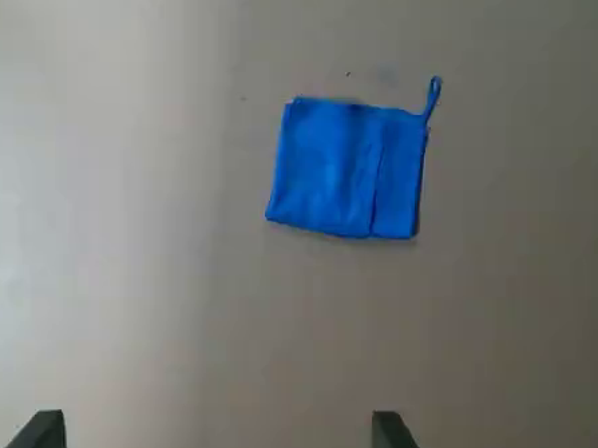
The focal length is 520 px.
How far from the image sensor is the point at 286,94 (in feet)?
1.974

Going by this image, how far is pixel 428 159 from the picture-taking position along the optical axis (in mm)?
620

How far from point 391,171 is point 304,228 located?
0.393 feet

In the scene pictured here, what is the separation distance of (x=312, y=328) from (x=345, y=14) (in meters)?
0.367

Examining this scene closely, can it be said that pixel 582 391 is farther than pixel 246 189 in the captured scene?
Yes

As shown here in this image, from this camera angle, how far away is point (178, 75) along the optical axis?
1.938ft

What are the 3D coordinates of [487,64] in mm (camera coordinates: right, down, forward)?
(213, -181, 614)

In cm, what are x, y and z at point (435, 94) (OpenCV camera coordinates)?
(15.5, -14.9, 61.3)

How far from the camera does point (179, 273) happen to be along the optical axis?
61.0 cm

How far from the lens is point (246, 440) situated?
632mm

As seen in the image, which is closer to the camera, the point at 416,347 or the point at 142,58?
the point at 142,58

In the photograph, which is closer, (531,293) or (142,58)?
(142,58)

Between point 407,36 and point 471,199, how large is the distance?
202 mm

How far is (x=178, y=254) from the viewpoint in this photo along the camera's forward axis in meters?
0.608

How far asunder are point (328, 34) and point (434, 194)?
222 mm

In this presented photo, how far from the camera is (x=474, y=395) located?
0.647m

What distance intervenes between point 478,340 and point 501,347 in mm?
29

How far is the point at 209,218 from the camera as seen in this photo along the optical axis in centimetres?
60.8

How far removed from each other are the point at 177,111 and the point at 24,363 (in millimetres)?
362

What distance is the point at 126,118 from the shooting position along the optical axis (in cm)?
59.1

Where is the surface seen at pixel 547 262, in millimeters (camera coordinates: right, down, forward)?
(293, 46, 639)
